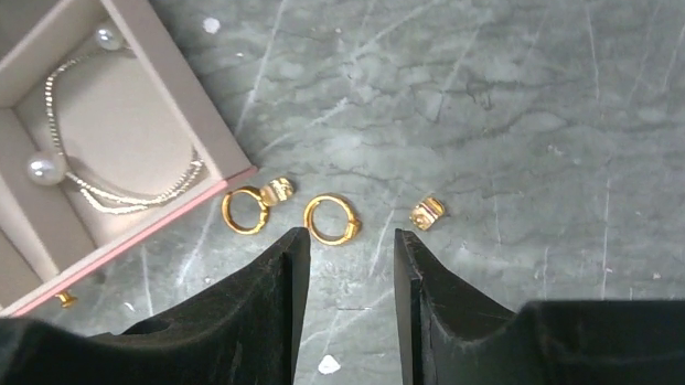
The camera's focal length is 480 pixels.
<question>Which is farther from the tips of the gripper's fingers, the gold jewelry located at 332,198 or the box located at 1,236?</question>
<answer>the box</answer>
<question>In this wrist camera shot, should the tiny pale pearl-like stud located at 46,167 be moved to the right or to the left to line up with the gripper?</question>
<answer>right</answer>
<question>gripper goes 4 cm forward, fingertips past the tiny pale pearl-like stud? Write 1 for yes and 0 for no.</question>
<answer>0</answer>
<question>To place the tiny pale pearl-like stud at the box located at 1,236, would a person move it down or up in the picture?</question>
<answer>down</answer>
